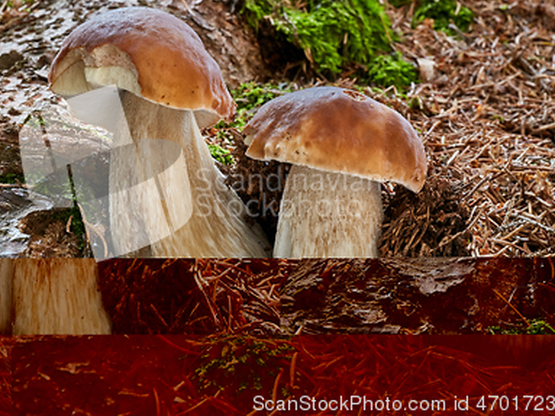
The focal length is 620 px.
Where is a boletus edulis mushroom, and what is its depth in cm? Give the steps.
Location: (154, 118)
Edge pixels: (113, 10), (206, 257)
Span in pixels = sqrt((206 - 113)**2 + (257 - 10)**2) = 264 px
Physical span ~ 14.4 cm
Depth = focal length * physical span / span in pixels = 620 * 14.4 / 264 = 33.8 cm
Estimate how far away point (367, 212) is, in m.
0.352
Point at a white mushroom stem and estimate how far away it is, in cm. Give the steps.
Location: (174, 190)
Edge pixels: (122, 97), (220, 257)
Span in pixels = sqrt((220 - 122)**2 + (257 - 97)**2) = 188 px
Physical span ~ 10.7 cm
Depth = focal length * physical span / span in pixels = 620 * 10.7 / 188 = 35.3 cm
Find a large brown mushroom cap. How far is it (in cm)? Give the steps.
Location: (147, 58)
Edge pixels: (68, 36), (225, 84)
Span in pixels = sqrt((225 - 68)**2 + (84 - 36)**2) = 164 px
Physical span ~ 8.5 cm
Depth = focal length * physical span / span in pixels = 620 * 8.5 / 164 = 32.1 cm
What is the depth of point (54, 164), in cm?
31.3
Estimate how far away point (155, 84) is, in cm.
31.3
